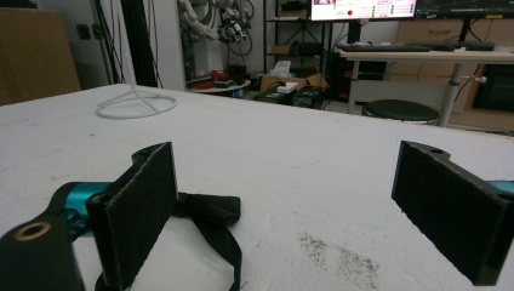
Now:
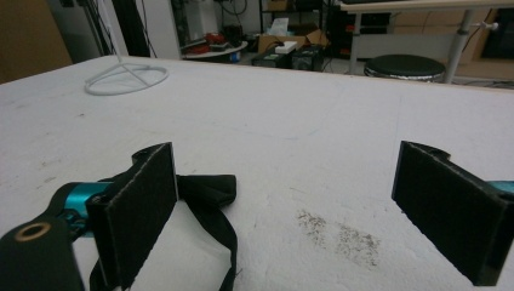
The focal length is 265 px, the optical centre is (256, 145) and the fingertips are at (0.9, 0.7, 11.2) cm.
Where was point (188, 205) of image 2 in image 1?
[194, 222]
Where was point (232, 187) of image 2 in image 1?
[236, 207]
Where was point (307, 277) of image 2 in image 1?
out of view
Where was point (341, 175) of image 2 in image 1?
[341, 202]
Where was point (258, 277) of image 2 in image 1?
out of view
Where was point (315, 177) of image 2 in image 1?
[317, 203]
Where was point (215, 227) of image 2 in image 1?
[220, 243]
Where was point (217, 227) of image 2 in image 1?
[222, 243]
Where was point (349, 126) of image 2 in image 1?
[349, 159]
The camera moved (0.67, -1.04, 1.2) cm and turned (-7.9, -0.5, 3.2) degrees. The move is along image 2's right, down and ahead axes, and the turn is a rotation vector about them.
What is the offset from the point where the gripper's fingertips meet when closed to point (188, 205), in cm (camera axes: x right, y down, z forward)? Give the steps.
Same point in image 1: (194, 222)
Lens distortion: small
Corrected for the turn = (194, 222) rotated by (7.9, 0.5, -3.2) degrees = (202, 187)
Disparity in y = 187 − 205 = -18 px
Pixels from centre = 187 − 145 = 42 px
Depth = (focal length × move down − pixels from centre × move ahead) / disparity = (265 × (-1.04) − 42 × 1.2) / (-18) = (-275.6 − 50.4) / (-18) = -326 / (-18) = 18.1 cm
Right of the camera = (x − centre x) × depth / focal length = (188 − 256) × 18.1 / 265 = -4.6 cm
Down from the camera = (y − centre y) × depth / focal length = (205 − 145) × 18.1 / 265 = 4.1 cm
From the fingertips = (right, down, depth) − fingertips = (-4.6, 4.1, 18.1) − (0.9, 0.7, 11.2) = (-5.5, 3.4, 6.9) cm
Between the fingers? no
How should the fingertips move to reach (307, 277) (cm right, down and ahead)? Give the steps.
Same point in image 1: out of view, so can't triangulate
Depth ≈ 14.1 cm
Right of the camera = (x − centre x) × depth / focal length = (307 − 256) × 14.1 / 265 = 2.7 cm
Down from the camera = (y − centre y) × depth / focal length = (277 − 145) × 14.1 / 265 = 7.0 cm
From the fingertips = (right, down, depth) − fingertips = (2.7, 7.0, 14.1) − (0.9, 0.7, 11.2) = (1.8, 6.3, 2.9) cm
Between the fingers? no
